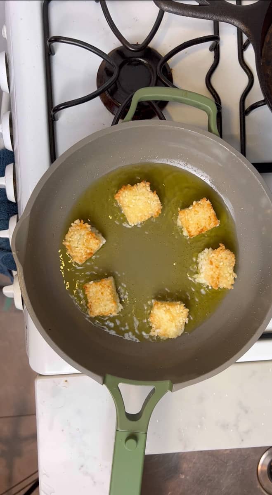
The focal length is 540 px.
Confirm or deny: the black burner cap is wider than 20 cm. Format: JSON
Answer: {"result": false}
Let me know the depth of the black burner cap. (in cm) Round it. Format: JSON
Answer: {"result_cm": 61}
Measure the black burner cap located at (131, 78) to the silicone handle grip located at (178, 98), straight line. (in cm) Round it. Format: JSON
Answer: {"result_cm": 8}
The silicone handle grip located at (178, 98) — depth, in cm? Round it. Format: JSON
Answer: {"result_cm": 56}
